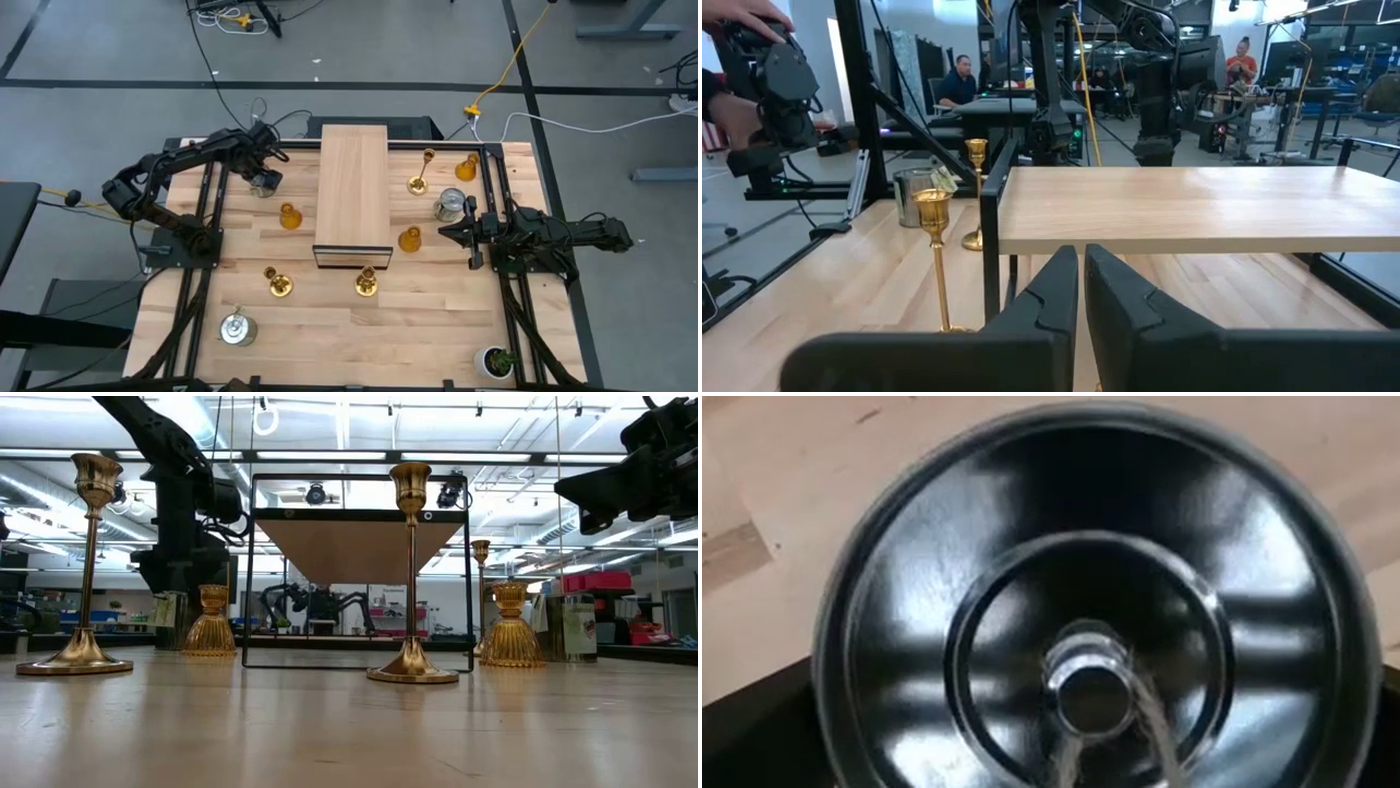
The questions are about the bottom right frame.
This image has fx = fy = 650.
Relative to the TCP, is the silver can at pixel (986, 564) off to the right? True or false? False.
